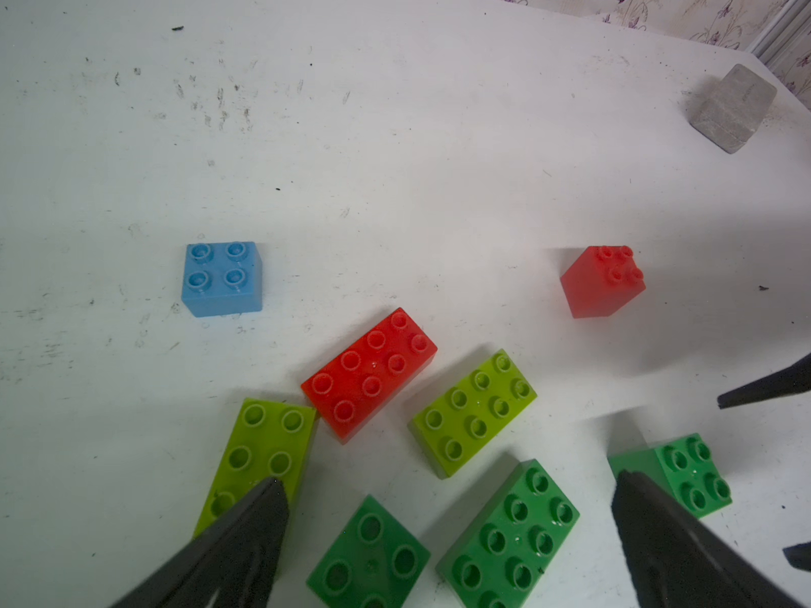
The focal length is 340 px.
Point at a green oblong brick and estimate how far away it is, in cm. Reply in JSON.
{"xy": [509, 531], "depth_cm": 15.5}
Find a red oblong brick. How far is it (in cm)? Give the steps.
Location: (369, 374)
Edges: (350, 346), (391, 397)
Apparent size = √((391 − 350)² + (397 − 346)²) = 65 px
Real size ≈ 3.1 cm
Distance = focal length × real size ÷ apparent size = 340 × 3.1 ÷ 65 = 16.2 cm
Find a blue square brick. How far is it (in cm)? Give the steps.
Location: (222, 279)
Edges: (219, 243), (223, 314)
Apparent size = √((223 − 219)² + (314 − 243)²) = 71 px
Real size ≈ 3.5 cm
Distance = focal length × real size ÷ apparent size = 340 × 3.5 ÷ 71 = 16.8 cm
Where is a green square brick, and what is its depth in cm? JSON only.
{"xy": [369, 553], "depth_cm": 12.4}
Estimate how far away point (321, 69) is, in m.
0.299
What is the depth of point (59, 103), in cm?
22.0
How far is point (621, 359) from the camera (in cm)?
23.7
